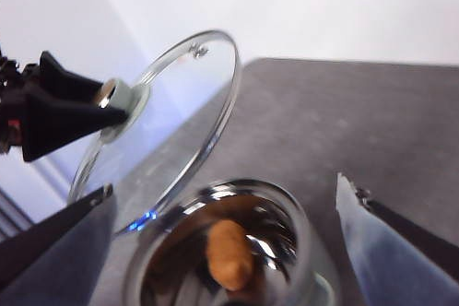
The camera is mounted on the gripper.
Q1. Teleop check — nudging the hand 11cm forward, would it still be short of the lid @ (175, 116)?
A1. Yes.

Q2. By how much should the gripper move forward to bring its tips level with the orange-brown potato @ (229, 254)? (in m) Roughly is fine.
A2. 0.30m.

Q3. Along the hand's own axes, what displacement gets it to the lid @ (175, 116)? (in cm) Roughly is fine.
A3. 5cm left, 7cm down, 25cm forward.

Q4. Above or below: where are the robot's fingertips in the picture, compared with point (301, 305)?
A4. Above.

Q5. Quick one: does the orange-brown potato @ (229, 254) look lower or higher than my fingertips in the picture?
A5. Lower.

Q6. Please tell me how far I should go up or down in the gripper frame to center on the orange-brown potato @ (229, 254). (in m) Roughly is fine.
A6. 0.28m down.

